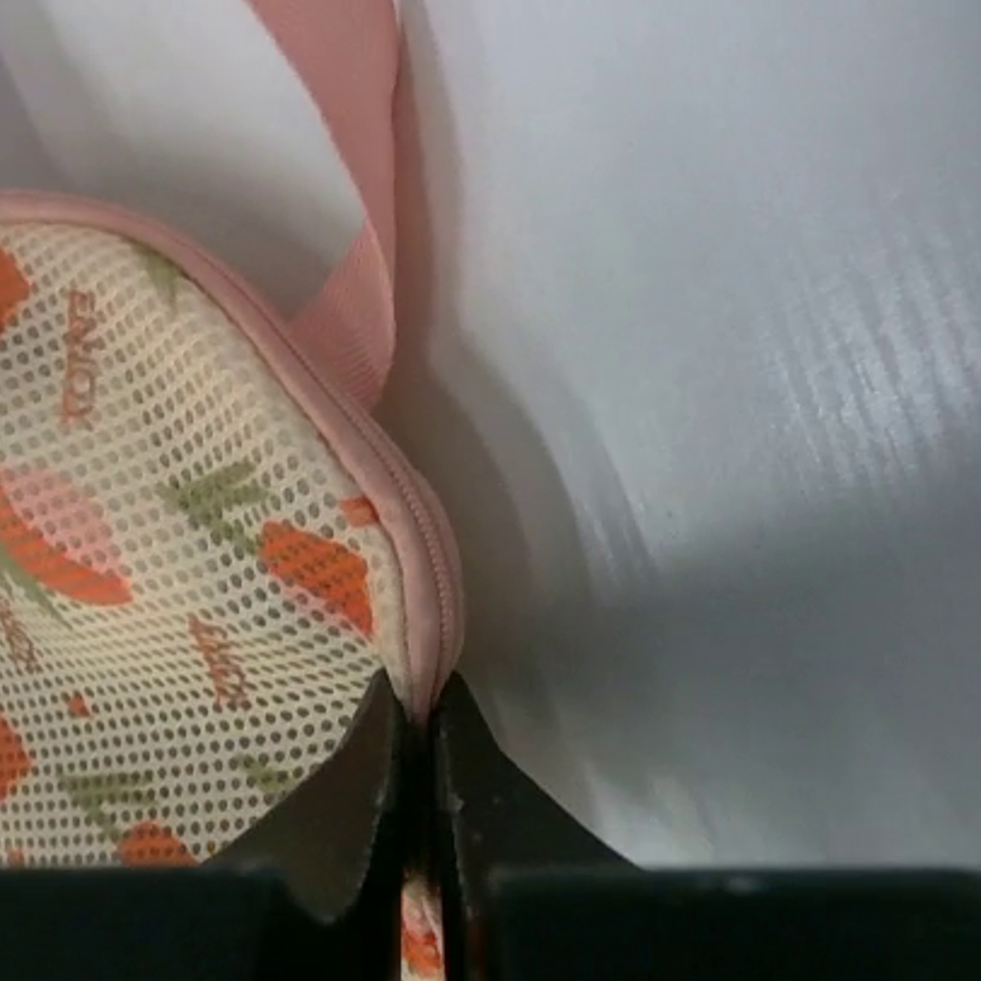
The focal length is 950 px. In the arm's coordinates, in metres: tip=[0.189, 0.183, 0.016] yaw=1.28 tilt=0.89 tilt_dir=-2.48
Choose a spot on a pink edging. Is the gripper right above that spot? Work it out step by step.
Pink edging: pixel (419, 547)
Going straight down, the gripper lands at: (463, 671)
Gap right in the picture ≈ 0.006 m (as if seen from straight overhead; perspective puts the point's pixel left of the landing spot)
Gap up in the picture ≈ 0.028 m
Picture right, in the arm's axes = (cos(yaw), sin(yaw)) = (cos(1.28), sin(1.28)) = (0.287, 0.958)
Picture up, in the arm's axes = (-sin(yaw), cos(yaw)) = (-0.958, 0.287)
Move = gap right * picture right + gap up * picture up = 0.006 * (0.287, 0.958) + 0.028 * (-0.958, 0.287) = (-0.025, 0.014) m
New position = tip + move = (0.189, 0.183) + (-0.025, 0.014) = (0.164, 0.197) m
Length of the move = sqrt((-0.025)^2 + 0.014^2) = 0.029 m
Lined up (within 0.02 m)? 0.029 >= 0.02, so no
